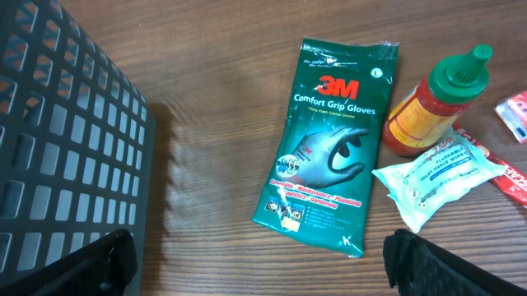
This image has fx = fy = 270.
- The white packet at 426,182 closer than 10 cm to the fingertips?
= no
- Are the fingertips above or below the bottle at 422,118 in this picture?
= below
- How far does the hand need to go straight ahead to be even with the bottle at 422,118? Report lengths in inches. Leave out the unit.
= 6.9
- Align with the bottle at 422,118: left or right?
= right
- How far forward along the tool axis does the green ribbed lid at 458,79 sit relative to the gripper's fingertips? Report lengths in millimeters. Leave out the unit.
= 145
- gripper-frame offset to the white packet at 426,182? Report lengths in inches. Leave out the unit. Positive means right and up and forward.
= (7.3, -3.8, 7.3)
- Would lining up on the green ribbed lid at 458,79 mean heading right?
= yes
